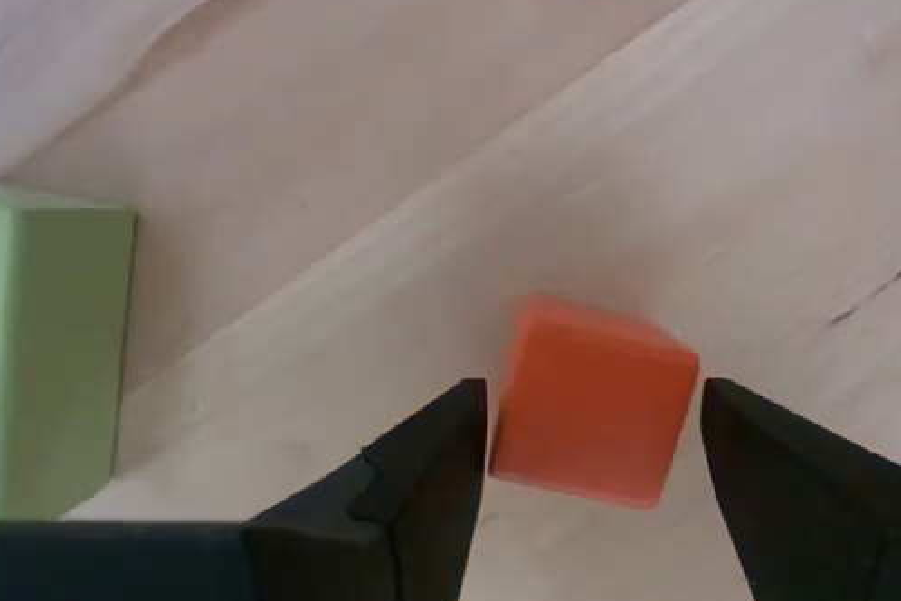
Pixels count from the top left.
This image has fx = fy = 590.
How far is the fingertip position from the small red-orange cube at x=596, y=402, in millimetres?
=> 4
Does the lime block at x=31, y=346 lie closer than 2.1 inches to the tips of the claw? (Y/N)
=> N
